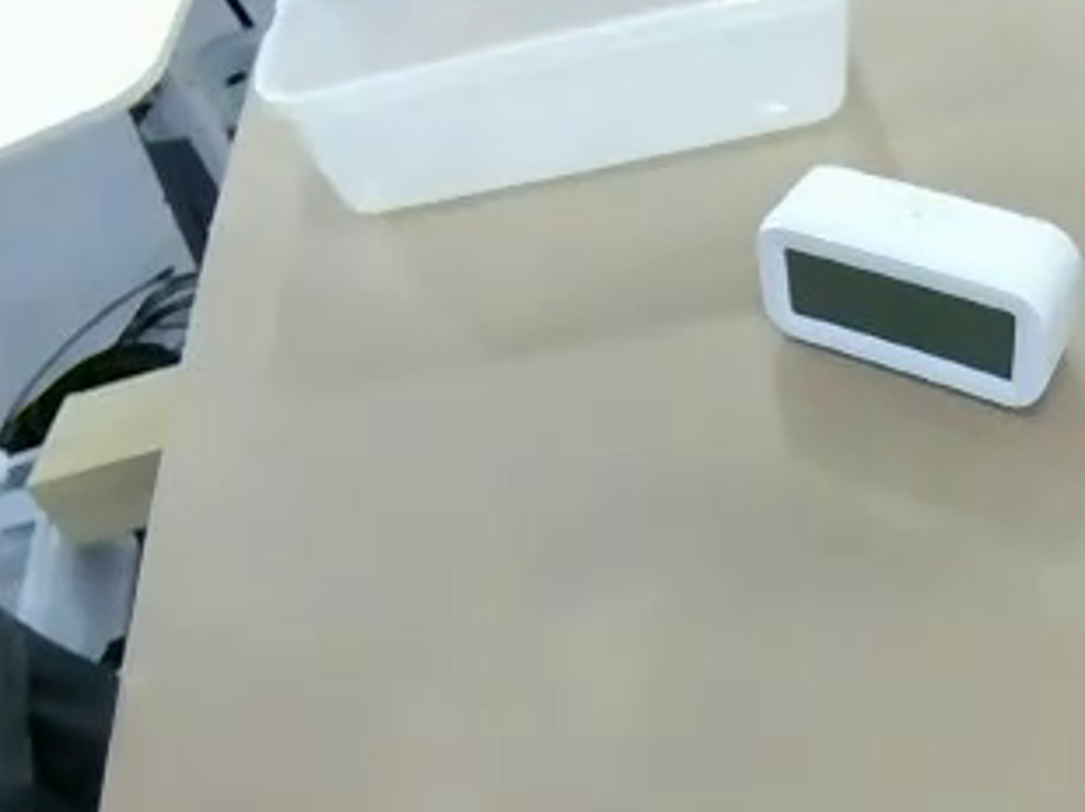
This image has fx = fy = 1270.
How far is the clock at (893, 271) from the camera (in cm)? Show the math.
Real size ≈ 14.1 cm
Opposite edges: (759, 229), (1070, 327)
Apparent size = √((1070 − 759)² + (327 − 229)²) = 326 px
Distance = focal length × real size ÷ apparent size = 1270 × 14.1 ÷ 326 = 54.9 cm
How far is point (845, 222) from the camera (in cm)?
52.2
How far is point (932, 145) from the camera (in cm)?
64.4
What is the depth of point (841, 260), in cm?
52.4
